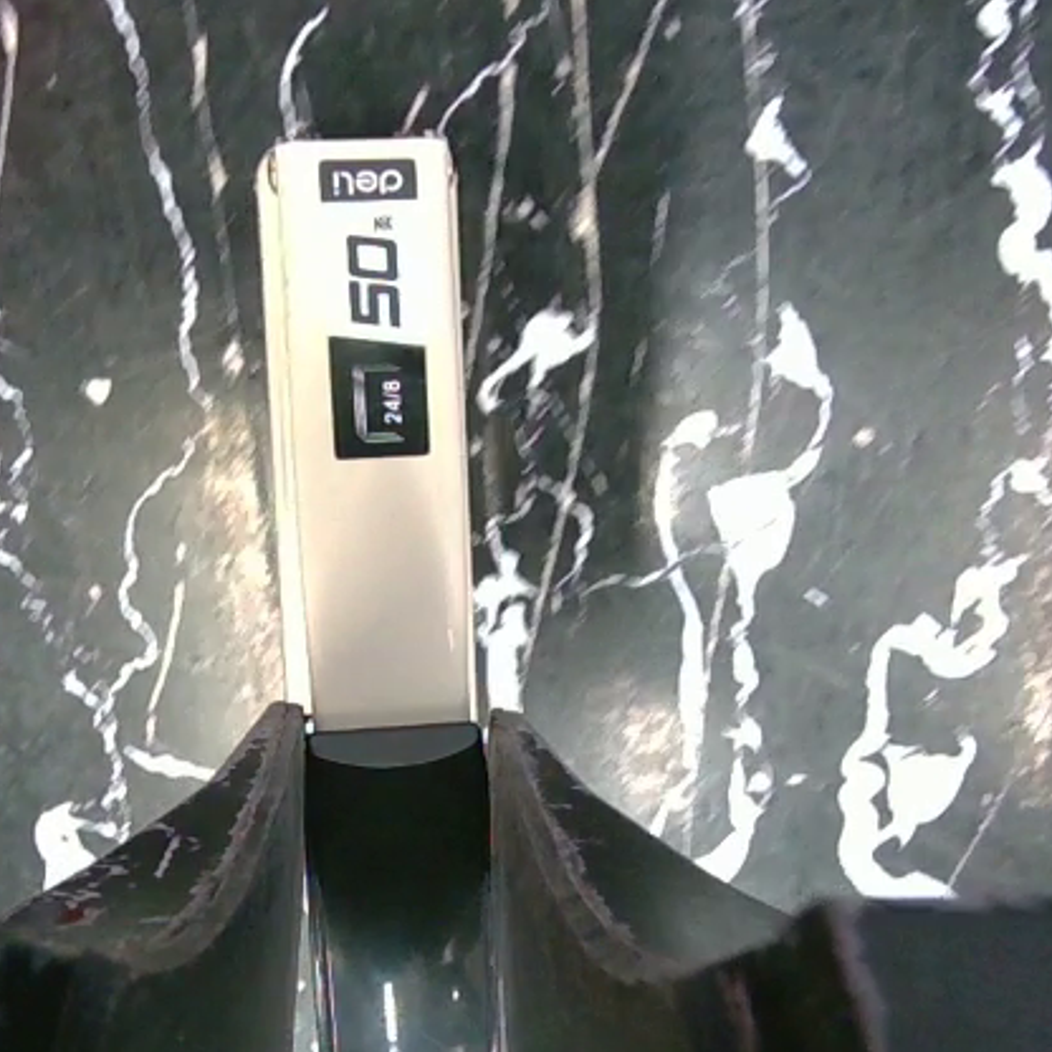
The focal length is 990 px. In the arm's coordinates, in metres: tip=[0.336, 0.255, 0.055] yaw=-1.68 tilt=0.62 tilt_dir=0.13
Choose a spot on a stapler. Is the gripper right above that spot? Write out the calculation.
Stapler: pixel (370, 426)
Where the gripper would land: (405, 741)
Gap right in the image ≈ -0.005 m
Gap up in the image ≈ 0.047 m
Image right, in the arm's axes = (cos(yaw), sin(yaw)) = (cos(-1.68), sin(-1.68)) = (-0.109, -0.994)
Image up, in the arm's axes = (-sin(yaw), cos(yaw)) = (0.994, -0.109)
Move = gap right × image right + gap up × image up = -0.005 × (-0.109, -0.994) + 0.047 × (0.994, -0.109) = (0.047, 0.000) m
Goal = tip + move = (0.336, 0.255) + (0.047, 0.000) = (0.383, 0.255) m
Distance to move = √(0.047² + 0.000²) = 0.047 m
Lined up (within 0.02 m)? 0.047 ≥ 0.02, so no
